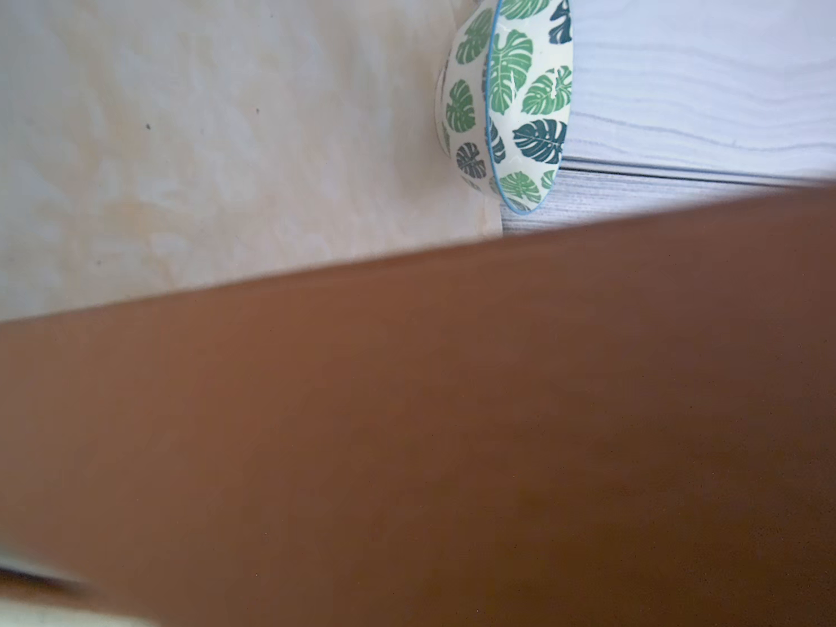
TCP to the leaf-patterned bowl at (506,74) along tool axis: 21.8 cm.
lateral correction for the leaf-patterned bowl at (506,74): Right.
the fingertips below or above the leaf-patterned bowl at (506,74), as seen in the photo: Below.
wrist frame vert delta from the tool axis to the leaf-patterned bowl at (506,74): Up: 12.9 cm.
